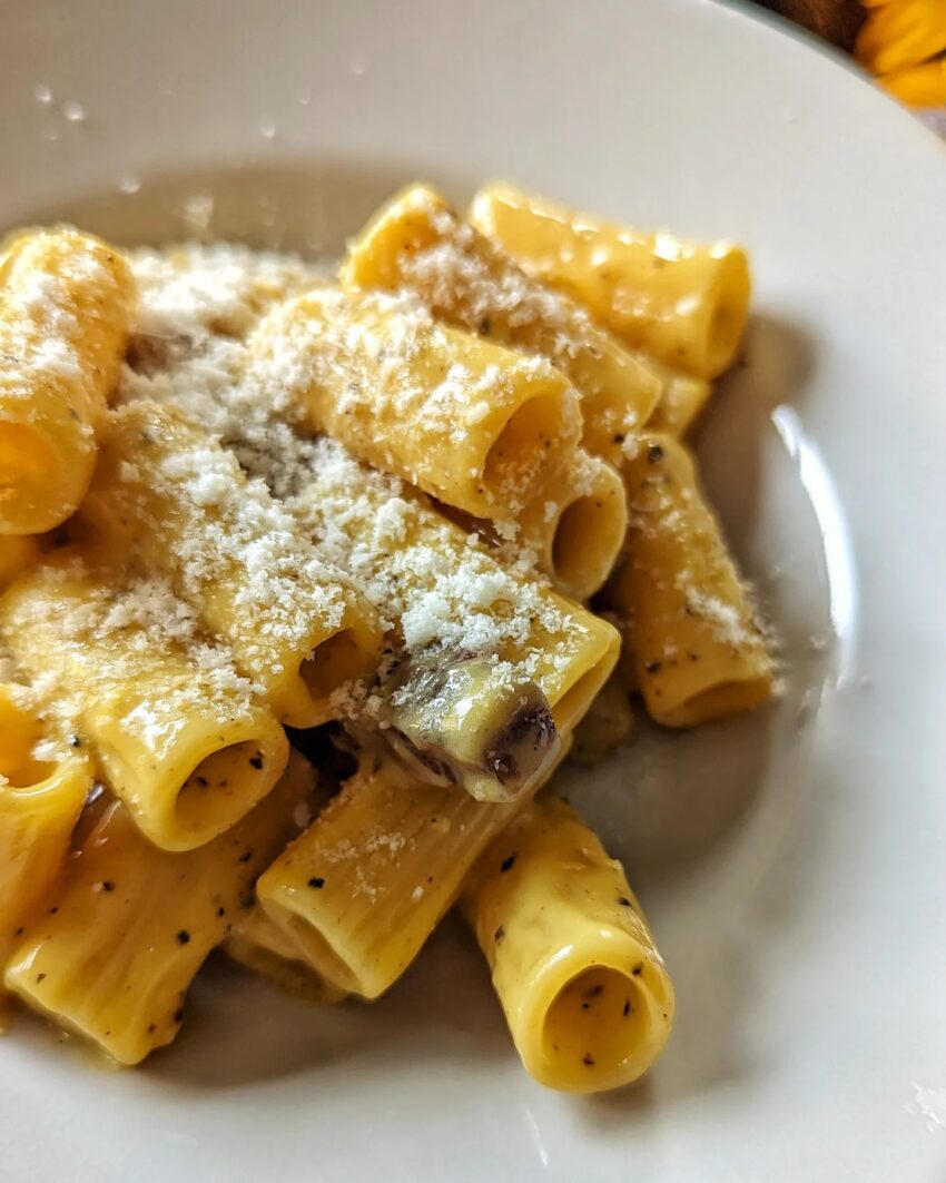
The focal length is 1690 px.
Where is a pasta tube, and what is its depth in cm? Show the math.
Position in the image: (420, 397)
Endpoints: (262, 324), (560, 459)
Size in the image = √((560 − 262)² + (459 − 324)²) = 327 px
Actual size ≈ 3.9 cm
Distance = focal length × actual size / size in the image = 1690 × 3.9 / 327 = 20.2 cm
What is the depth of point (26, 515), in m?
0.190
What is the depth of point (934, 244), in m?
0.225
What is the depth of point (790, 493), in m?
0.229
